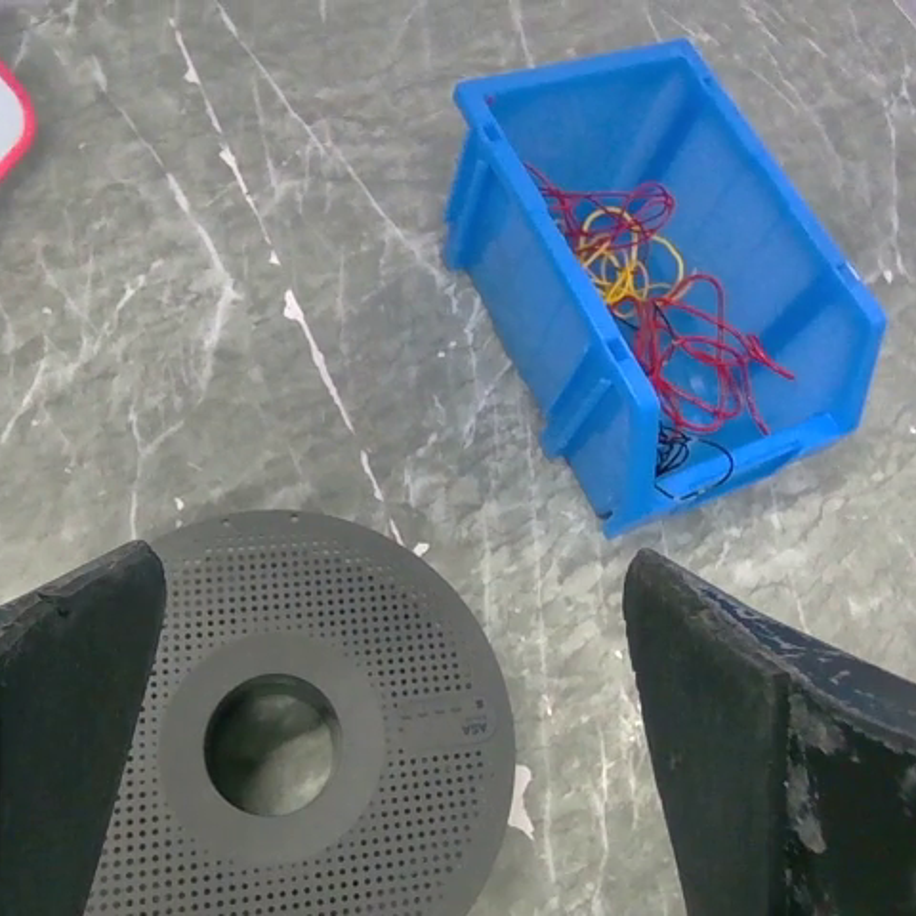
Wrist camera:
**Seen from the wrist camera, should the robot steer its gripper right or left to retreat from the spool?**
right

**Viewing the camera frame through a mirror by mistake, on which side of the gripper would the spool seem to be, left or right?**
right

